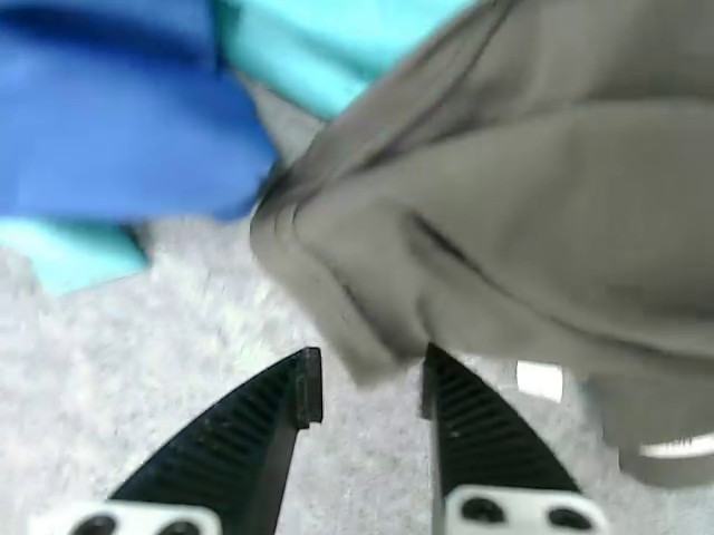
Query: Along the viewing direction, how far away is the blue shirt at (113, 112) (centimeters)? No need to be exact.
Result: Close to 11 cm.
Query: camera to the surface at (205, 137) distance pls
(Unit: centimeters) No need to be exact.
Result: The camera is 12 cm from the surface at (205, 137).
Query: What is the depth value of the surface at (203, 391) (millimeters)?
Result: Roughly 209 mm.
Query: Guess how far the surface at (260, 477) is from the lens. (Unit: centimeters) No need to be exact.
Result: It's 8 cm away.
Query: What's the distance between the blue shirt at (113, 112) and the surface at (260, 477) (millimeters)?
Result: Around 81 mm, point to point.
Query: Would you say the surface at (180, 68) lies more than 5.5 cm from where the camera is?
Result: yes
